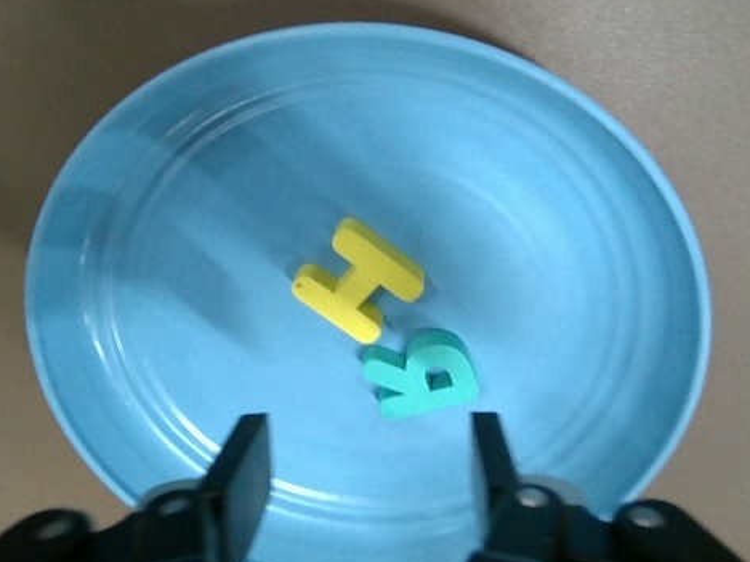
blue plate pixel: (183,149)
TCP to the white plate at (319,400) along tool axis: White plate not found.
